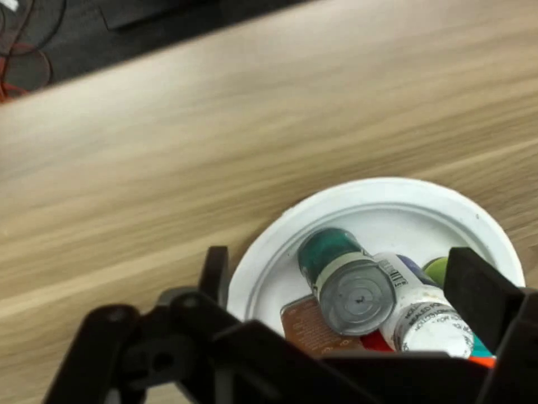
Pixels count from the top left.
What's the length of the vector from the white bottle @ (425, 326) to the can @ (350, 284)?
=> 4.0 centimeters.
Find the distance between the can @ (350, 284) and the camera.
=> 20.8 centimeters.
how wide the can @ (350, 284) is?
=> 3.6 centimeters.
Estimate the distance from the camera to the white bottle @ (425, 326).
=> 19.8 centimeters.
